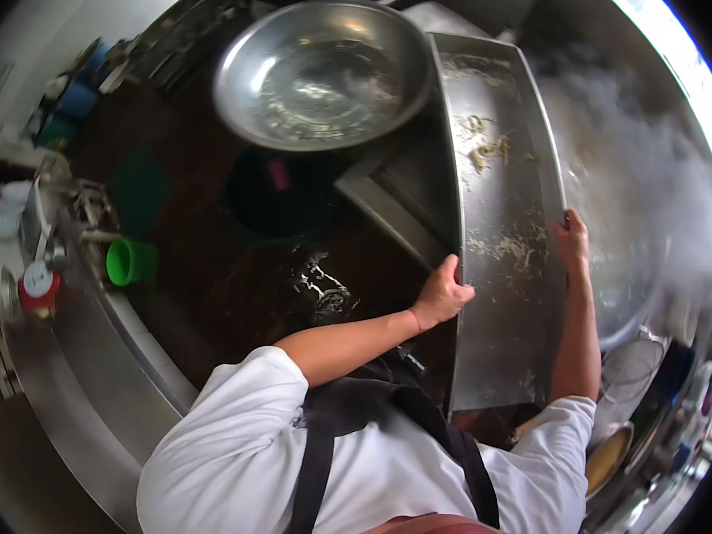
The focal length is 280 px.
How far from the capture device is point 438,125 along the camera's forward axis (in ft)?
1.908

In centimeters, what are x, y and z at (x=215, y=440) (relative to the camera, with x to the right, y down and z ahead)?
(-11.3, 14.2, 16.9)

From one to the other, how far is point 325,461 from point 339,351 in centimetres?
19.9

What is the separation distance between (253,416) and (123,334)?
791 millimetres

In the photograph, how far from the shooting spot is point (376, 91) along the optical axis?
0.757 m

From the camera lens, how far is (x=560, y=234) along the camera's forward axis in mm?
412

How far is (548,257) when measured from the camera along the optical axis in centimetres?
49.5

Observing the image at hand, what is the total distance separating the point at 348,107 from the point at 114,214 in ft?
5.579

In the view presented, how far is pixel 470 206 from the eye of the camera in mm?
524

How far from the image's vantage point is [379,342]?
39.8cm

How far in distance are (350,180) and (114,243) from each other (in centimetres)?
149.2

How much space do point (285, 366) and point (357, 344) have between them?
0.367ft

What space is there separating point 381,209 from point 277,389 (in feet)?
1.609

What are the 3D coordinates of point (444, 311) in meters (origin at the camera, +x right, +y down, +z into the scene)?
(0.138, 0.068, 0.410)

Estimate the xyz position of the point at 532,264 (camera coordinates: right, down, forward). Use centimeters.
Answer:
(38.0, -0.8, 50.3)

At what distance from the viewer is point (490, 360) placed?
1.669 ft

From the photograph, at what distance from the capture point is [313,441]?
214 millimetres

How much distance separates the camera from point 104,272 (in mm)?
1357
